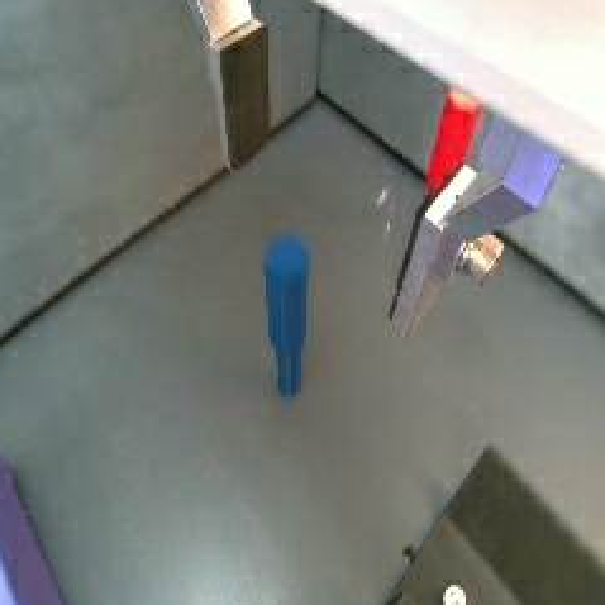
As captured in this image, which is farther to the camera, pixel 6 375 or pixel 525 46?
pixel 6 375

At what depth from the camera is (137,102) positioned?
320 millimetres

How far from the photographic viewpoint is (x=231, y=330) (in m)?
0.29

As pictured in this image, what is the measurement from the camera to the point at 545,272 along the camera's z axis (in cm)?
31.8

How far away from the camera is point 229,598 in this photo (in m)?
0.22

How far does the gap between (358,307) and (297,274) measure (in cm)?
12.2

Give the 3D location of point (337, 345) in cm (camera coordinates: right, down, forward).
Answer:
(2.6, 2.3, 28.8)

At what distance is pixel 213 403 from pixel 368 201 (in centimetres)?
19.0

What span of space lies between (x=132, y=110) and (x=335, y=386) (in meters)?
0.23

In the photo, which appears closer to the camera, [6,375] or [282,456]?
[282,456]

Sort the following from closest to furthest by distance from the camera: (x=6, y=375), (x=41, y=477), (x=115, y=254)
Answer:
(x=41, y=477)
(x=6, y=375)
(x=115, y=254)

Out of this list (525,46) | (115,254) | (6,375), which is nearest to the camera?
(525,46)

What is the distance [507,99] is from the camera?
0.07 meters

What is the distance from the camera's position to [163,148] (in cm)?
33.4

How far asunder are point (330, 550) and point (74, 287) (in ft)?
0.80

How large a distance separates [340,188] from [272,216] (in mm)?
67

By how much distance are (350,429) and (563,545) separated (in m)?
0.12

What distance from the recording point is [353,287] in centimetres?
31.2

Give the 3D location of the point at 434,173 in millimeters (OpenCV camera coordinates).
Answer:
(95, -70, 288)

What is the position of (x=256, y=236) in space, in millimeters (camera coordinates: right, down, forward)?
(-39, -42, 336)

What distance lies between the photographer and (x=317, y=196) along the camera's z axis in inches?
14.08

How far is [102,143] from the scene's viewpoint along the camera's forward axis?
12.13 inches
